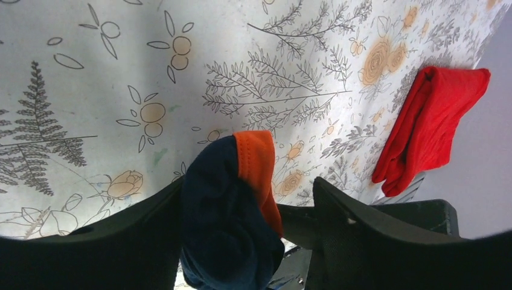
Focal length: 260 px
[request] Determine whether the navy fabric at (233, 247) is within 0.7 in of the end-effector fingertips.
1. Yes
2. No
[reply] 2
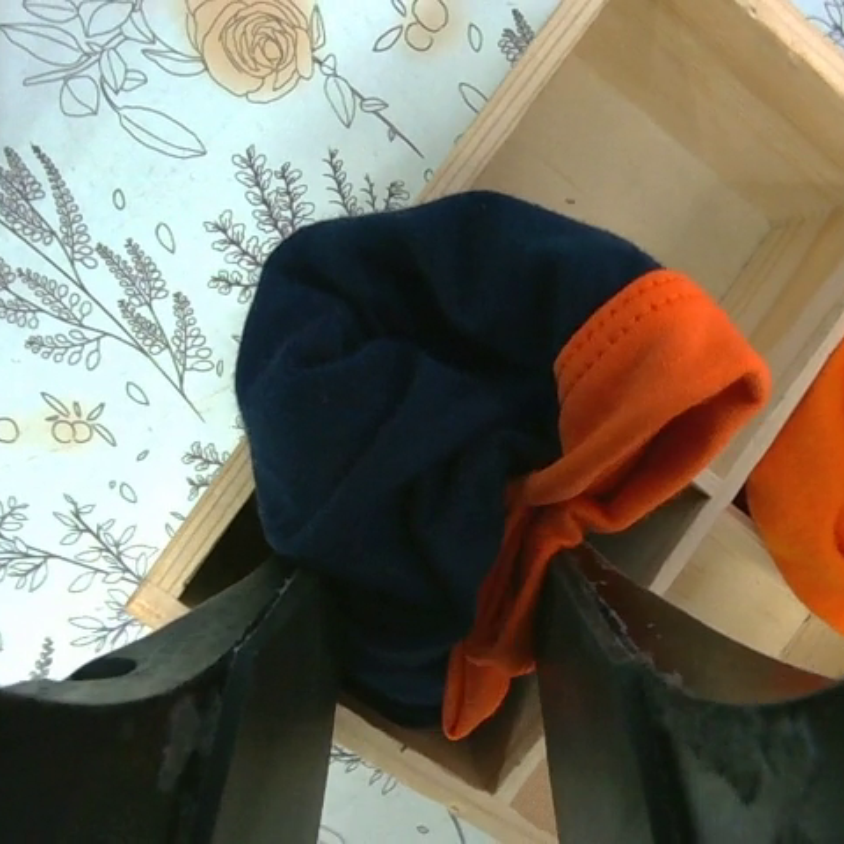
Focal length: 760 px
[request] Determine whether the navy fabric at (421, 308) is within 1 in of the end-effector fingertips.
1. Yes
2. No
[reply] 2
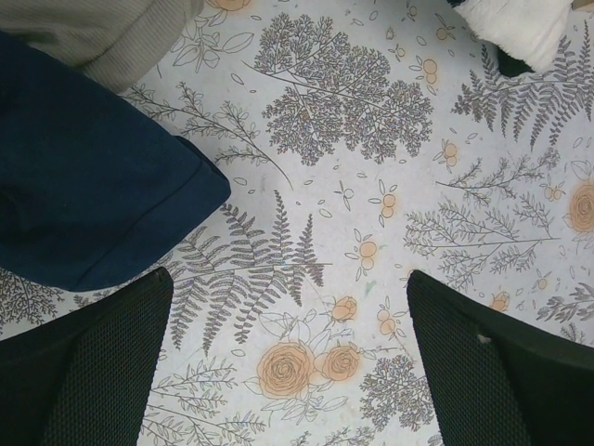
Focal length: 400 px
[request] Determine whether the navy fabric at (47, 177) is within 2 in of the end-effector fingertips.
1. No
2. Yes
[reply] 1
